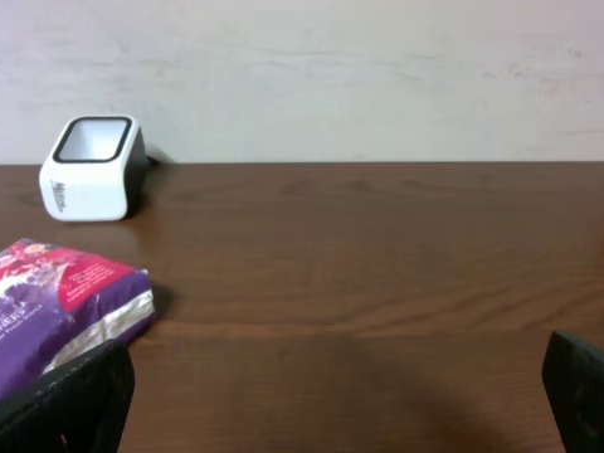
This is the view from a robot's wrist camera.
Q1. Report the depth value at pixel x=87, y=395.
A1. 8.0cm

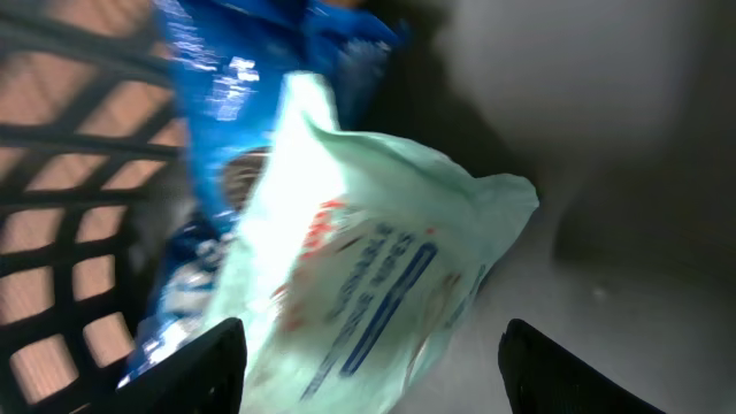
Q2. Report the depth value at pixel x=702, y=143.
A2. 10.4cm

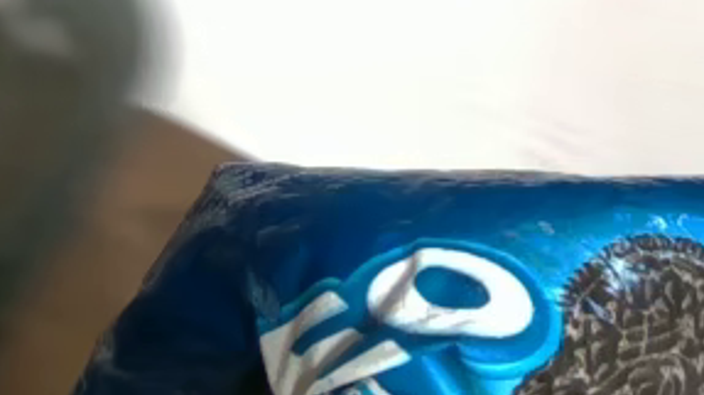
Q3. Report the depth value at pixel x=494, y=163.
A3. 63.8cm

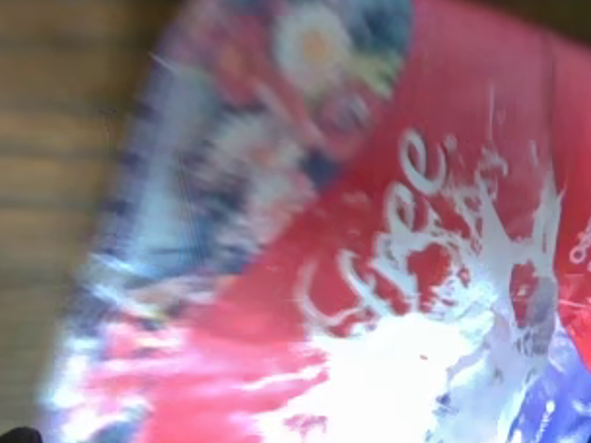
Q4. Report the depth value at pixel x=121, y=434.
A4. 11.8cm

